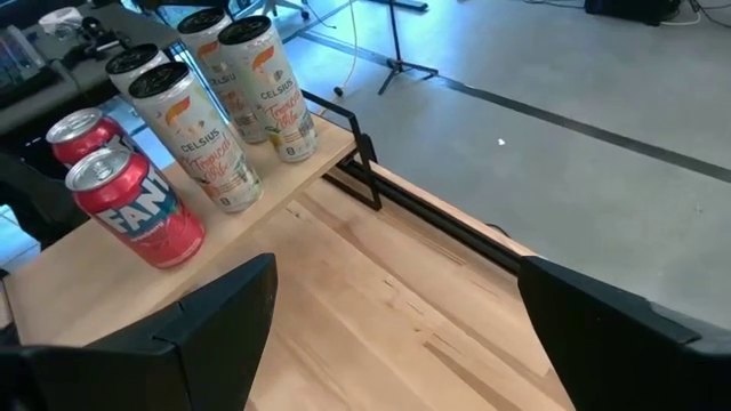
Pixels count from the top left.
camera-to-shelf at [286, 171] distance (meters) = 0.45
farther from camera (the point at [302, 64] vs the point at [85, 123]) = point at [302, 64]
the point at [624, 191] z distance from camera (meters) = 1.52
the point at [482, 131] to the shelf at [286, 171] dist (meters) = 1.65
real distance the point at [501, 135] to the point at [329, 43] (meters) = 1.70
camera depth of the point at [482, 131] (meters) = 1.91
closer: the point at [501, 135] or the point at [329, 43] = point at [501, 135]
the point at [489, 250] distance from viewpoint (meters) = 0.48
